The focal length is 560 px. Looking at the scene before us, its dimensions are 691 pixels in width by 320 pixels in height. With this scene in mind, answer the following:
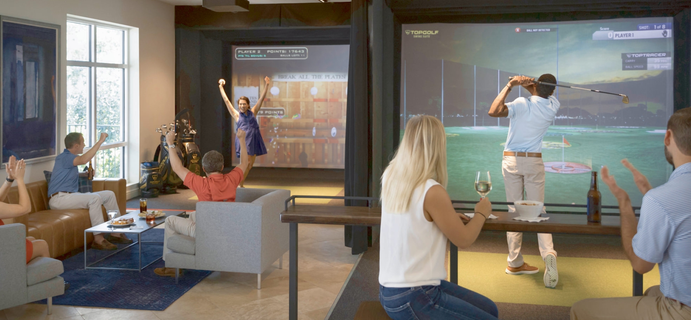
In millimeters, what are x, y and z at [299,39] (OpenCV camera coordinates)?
(-755, -1971, 9072)

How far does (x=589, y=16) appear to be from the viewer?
5.86 m

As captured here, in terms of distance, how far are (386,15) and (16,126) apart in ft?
13.1

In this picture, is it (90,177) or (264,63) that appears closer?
(90,177)

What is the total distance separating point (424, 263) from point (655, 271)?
3553 millimetres

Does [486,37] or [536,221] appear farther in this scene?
[486,37]

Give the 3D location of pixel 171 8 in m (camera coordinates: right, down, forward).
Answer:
(-2.78, -2.41, 8.81)

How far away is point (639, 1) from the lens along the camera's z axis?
5.38 meters

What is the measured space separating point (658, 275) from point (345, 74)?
6.48 meters

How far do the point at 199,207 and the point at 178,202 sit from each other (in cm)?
389

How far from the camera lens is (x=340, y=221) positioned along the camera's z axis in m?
2.51

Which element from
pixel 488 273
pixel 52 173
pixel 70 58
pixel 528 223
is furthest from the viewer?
pixel 70 58

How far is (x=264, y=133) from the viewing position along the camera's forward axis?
10.3 meters

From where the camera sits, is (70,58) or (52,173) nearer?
(52,173)

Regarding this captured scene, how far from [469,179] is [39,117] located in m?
4.83

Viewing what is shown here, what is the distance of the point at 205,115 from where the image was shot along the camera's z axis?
9.63m

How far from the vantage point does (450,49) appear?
6.14 metres

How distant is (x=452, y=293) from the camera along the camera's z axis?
223cm

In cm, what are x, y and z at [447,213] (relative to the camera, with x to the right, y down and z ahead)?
(37, 20, 205)

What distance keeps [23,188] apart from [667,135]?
12.6 ft

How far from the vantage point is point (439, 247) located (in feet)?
6.91

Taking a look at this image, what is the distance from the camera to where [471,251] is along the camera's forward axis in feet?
17.5

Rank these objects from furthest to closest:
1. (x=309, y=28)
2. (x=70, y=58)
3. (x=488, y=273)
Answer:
(x=309, y=28)
(x=70, y=58)
(x=488, y=273)
